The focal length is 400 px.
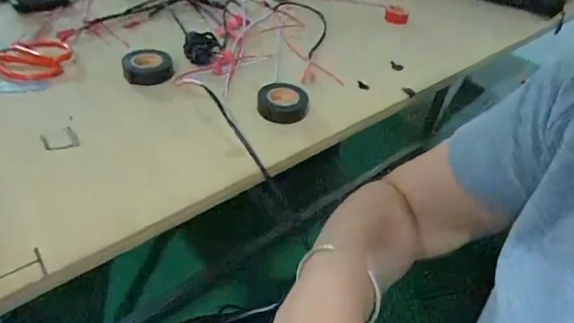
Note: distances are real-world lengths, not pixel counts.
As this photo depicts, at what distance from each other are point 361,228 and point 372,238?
1.4cm

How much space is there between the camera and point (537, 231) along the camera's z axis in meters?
0.233

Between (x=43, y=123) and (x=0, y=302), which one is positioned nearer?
(x=0, y=302)

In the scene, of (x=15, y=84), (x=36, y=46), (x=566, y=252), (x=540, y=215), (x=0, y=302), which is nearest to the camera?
(x=566, y=252)

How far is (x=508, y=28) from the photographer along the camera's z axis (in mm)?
1172

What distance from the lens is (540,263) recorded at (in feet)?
0.737

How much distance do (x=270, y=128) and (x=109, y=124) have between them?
0.179 m

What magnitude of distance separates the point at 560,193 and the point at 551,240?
0.090 feet

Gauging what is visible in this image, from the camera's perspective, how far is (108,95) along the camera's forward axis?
1.478 ft

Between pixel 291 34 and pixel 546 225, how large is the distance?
0.485 metres

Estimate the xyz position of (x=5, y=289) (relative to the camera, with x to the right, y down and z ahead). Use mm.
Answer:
(-204, 93, 287)

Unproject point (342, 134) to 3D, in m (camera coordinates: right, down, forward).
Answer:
(0.064, -0.031, 0.459)

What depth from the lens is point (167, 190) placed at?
0.456 metres

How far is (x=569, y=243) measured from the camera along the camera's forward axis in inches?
8.39

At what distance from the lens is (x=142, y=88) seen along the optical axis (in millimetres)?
468

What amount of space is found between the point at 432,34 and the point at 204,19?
2.102 ft

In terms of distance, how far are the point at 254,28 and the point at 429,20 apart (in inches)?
21.61

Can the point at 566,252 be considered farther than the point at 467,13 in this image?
No

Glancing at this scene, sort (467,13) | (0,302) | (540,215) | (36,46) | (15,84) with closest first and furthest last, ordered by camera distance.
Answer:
(540,215)
(0,302)
(15,84)
(36,46)
(467,13)

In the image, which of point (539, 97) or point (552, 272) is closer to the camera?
point (552, 272)

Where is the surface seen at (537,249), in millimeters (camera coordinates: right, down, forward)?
(145, 51, 229)

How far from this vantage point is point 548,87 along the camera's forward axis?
0.253 metres

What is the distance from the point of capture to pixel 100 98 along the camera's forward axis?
0.442 metres
